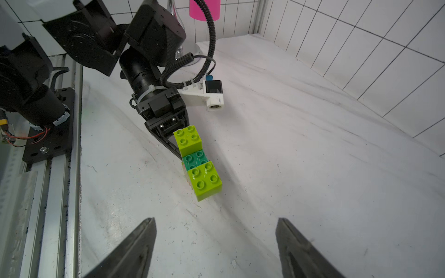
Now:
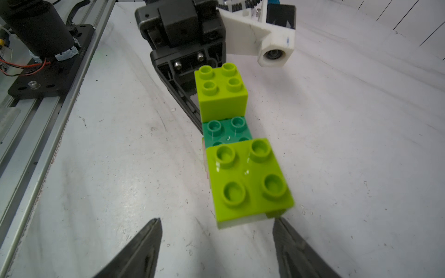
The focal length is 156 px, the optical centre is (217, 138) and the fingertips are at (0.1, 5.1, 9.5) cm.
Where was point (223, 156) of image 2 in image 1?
[194, 172]
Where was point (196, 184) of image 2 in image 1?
[182, 190]
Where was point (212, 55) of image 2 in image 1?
[180, 117]
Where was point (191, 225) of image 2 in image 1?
[184, 213]
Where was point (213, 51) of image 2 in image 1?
[180, 115]
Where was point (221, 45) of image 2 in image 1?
[184, 111]
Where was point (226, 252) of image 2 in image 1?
[207, 222]
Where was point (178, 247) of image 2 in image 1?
[180, 227]
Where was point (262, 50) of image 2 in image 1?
[207, 106]
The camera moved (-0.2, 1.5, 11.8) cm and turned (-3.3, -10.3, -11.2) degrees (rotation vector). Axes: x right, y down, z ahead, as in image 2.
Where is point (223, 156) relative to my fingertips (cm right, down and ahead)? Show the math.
Same point in image 1: (194, 172)
Lens distortion: small
Corrected for the turn = (194, 172) rotated by (3.3, 10.3, 11.2) degrees = (217, 160)
Parallax in x = 217 - 223 = -6 px, too small to triangulate
Depth ≈ 7.5 cm
Right of the camera = (x - centre x) × depth / focal length = (223 - 217) × 7.5 / 156 = 0.3 cm
Down from the camera = (y - centre y) × depth / focal length = (156 - 138) × 7.5 / 156 = 0.9 cm
Offset = (right, down, depth) - fingertips = (0.3, 0.9, 7.5) - (0.1, 5.1, 9.5) = (0.2, -4.2, -2.0) cm
Between the fingers? no
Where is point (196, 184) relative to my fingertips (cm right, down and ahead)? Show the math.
Same point in image 1: (182, 190)
Lens distortion: small, but non-square pixels can throw off triangulation
Depth ≈ 16.6 cm
Right of the camera ≈ -2.3 cm
Down from the camera ≈ 4.5 cm
Offset = (right, down, depth) - fingertips = (-2.3, 4.5, 16.6) - (0.1, 5.1, 9.5) = (-2.4, -0.6, 7.1) cm
Between the fingers? no
